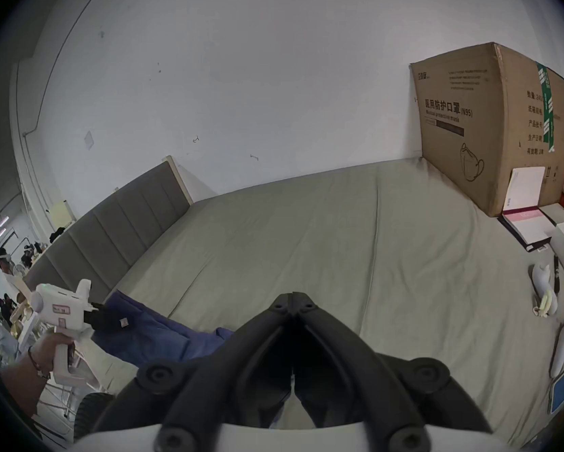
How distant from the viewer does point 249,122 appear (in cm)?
93.5

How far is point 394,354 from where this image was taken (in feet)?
0.764

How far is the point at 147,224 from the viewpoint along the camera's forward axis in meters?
0.926

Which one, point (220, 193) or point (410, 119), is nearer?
point (410, 119)

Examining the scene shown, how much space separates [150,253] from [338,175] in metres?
1.020

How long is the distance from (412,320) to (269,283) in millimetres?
329

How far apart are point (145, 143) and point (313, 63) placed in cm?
125.8

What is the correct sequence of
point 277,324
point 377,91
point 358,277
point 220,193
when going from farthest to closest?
1. point 220,193
2. point 377,91
3. point 358,277
4. point 277,324

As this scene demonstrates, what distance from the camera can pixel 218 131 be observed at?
99.2 cm

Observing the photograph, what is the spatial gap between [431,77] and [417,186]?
0.484m

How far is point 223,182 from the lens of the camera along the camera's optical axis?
1190mm

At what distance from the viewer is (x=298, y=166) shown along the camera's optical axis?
1030 mm

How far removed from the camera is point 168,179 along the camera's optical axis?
110.8 cm

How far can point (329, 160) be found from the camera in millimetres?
974

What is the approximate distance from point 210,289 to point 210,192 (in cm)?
90.4

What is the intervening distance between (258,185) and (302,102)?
541 millimetres

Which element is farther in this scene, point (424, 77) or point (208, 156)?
point (208, 156)

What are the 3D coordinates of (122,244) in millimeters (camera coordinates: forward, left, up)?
(764, 813, -103)

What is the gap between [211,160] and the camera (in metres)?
1.114

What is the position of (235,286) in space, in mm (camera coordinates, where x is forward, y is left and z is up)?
(488, 125, -160)

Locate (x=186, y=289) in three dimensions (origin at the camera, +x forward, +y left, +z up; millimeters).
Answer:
(531, 293, -197)

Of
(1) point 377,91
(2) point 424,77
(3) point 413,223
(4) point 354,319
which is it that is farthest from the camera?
(1) point 377,91

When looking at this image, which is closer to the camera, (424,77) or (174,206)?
(424,77)
